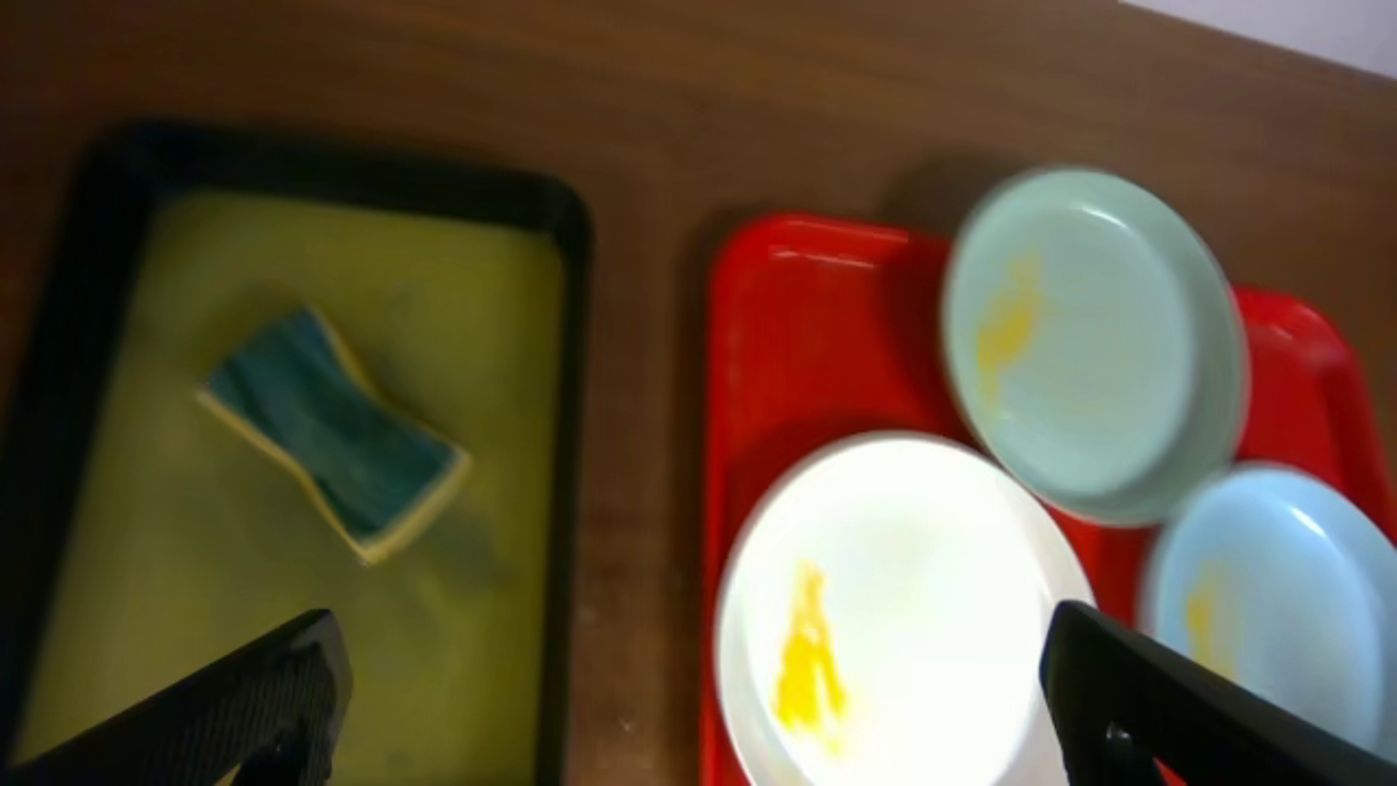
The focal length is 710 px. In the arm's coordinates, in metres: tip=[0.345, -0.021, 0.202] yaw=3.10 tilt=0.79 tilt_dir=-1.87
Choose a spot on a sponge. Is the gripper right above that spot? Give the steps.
Sponge: at (289, 391)
Going straight down, the gripper lands at: (573, 623)
Error right in the picture ~ -0.110 m
Error up in the picture ~ 0.081 m
Picture right, in the arm's axes = (cos(yaw), sin(yaw)) = (cos(3.10), sin(3.10)) = (-0.999, 0.042)
Picture up, in the arm's axes = (-sin(yaw), cos(yaw)) = (-0.042, -0.999)
Move = error right * picture right + error up * picture up = -0.110 * (-0.999, 0.042) + 0.081 * (-0.042, -0.999) = (0.106, -0.086) m
Target = tip + move = (0.345, -0.021) + (0.106, -0.086) = (0.451, -0.107) m
Distance to move = sqrt(0.106**2 + (-0.086)**2) = 0.136 m
Lined up (within 0.02 m)? 0.136 >= 0.02, so no
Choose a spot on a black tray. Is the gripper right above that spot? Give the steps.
Black tray: at (162, 160)
Going straight down, the gripper lands at: (573, 623)
Error right in the picture ~ -0.174 m
Error up in the picture ~ 0.176 m
Picture right, in the arm's axes = (cos(yaw), sin(yaw)) = (cos(3.10), sin(3.10)) = (-0.999, 0.042)
Picture up, in the arm's axes = (-sin(yaw), cos(yaw)) = (-0.042, -0.999)
Move = error right * picture right + error up * picture up = -0.174 * (-0.999, 0.042) + 0.176 * (-0.042, -0.999) = (0.166, -0.183) m
Target = tip + move = (0.345, -0.021) + (0.166, -0.183) = (0.511, -0.204) m
Distance to move = sqrt(0.166**2 + (-0.183)**2) = 0.247 m
Lined up (within 0.02 m)? 0.247 >= 0.02, so no
